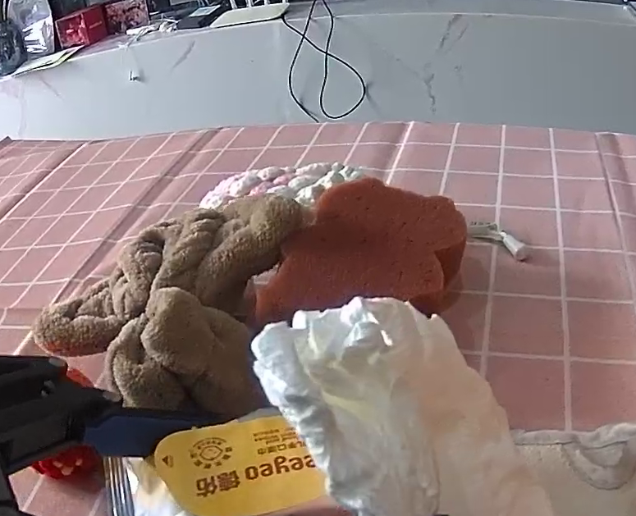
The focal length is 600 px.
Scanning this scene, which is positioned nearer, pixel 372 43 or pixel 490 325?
pixel 490 325

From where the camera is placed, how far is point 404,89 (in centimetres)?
148.5

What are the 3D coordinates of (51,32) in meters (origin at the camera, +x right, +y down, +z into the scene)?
(-0.928, -0.813, 1.895)

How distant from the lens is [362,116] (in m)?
1.558

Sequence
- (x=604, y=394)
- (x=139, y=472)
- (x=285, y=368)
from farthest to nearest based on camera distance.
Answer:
(x=604, y=394)
(x=139, y=472)
(x=285, y=368)

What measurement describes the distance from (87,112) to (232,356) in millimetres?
1759

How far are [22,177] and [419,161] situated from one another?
1.349 ft

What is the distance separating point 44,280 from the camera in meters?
0.403

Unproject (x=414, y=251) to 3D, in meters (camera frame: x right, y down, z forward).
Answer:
(0.044, -0.003, 0.279)

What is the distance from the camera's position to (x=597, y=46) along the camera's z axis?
1.266 m

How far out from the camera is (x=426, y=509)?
4.35 inches

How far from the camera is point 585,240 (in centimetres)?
33.8

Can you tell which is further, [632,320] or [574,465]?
[632,320]

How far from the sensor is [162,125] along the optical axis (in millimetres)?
1741

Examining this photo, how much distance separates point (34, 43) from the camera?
1919mm

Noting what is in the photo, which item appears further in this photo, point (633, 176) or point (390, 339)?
point (633, 176)

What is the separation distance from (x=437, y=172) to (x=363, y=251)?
0.175 metres

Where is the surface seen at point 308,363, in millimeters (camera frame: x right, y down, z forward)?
(-2, 23, 135)

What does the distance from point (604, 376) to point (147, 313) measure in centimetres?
19.9

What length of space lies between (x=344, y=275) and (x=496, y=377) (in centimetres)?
8.1

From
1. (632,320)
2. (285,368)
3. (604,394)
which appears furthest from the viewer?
(632,320)

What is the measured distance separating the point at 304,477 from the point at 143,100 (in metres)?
1.697

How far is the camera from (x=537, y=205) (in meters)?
0.378
